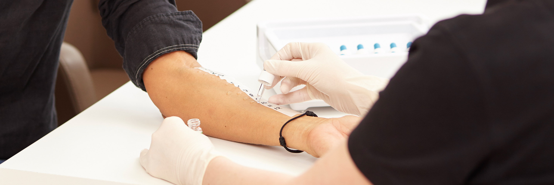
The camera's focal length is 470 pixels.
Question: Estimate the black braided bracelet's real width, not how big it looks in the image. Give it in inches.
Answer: Around 2.2 in.

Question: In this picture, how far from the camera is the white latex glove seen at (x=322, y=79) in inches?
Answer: Around 25.7 in.

